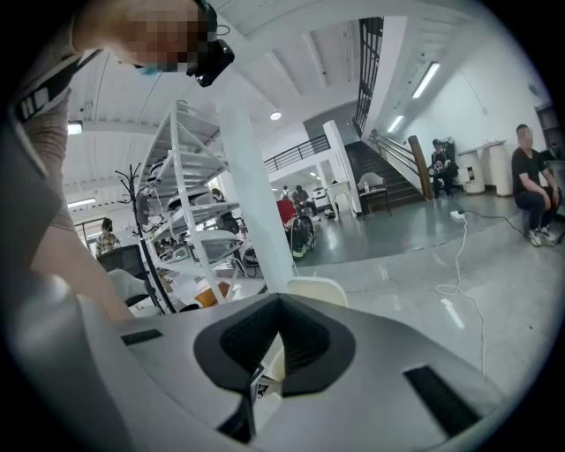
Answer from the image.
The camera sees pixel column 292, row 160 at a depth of 19.2 ft.
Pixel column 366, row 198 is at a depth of 7.1 ft.
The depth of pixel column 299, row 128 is 17.6 ft.
